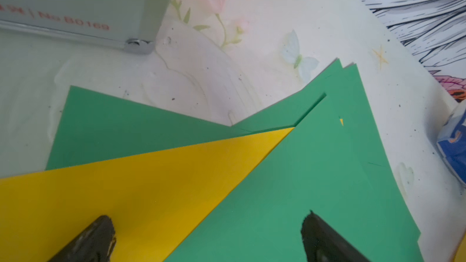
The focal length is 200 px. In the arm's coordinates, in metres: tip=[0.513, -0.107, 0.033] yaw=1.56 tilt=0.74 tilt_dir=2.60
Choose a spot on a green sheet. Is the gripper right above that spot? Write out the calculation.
Green sheet: pixel (241, 256)
Going straight down, the gripper lands at: (194, 214)
Error right in the picture: about 0.031 m
Error up in the picture: about -0.028 m
Picture right, in the arm's axes = (cos(yaw), sin(yaw)) = (cos(1.56), sin(1.56)) = (0.011, 1.000)
Picture up, in the arm's axes = (-sin(yaw), cos(yaw)) = (-1.000, 0.011)
Move = error right * picture right + error up * picture up = 0.031 * (0.011, 1.000) + (-0.028) * (-1.000, 0.011) = (0.028, 0.031) m
New position = tip + move = (0.513, -0.107) + (0.028, 0.031) = (0.541, -0.076) m
Length of the move = sqrt(0.028^2 + 0.031^2) = 0.042 m
Lined up (within 0.02 m)? 0.042 >= 0.02, so no
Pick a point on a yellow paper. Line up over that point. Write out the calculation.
Yellow paper: pixel (5, 223)
Going straight down, the gripper lands at: (194, 214)
Error right in the picture: about -0.083 m
Error up in the picture: about 0.007 m (as if seen from straight overhead; perspective puts the point's pixel below the landing spot)
Picture right, in the arm's axes = (cos(yaw), sin(yaw)) = (cos(1.56), sin(1.56)) = (0.011, 1.000)
Picture up, in the arm's axes = (-sin(yaw), cos(yaw)) = (-1.000, 0.011)
Move = error right * picture right + error up * picture up = -0.083 * (0.011, 1.000) + 0.007 * (-1.000, 0.011) = (-0.008, -0.083) m
New position = tip + move = (0.513, -0.107) + (-0.008, -0.083) = (0.505, -0.190) m
Length of the move = sqrt((-0.008)^2 + (-0.083)^2) = 0.083 m
Lined up already (within 0.02 m)? 0.083 >= 0.02, so no
